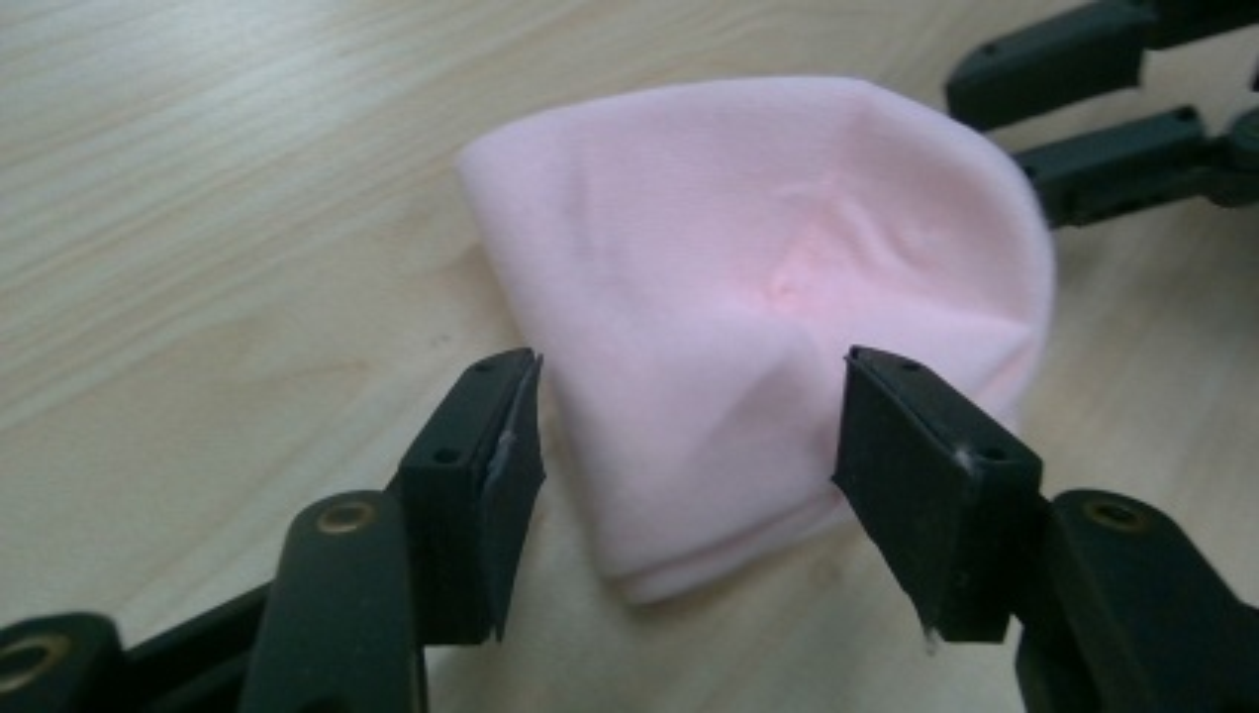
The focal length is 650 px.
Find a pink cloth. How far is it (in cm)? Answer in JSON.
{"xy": [740, 227], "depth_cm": 10.5}
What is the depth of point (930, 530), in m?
0.073
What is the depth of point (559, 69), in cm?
16.5
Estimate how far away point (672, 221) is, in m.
0.101
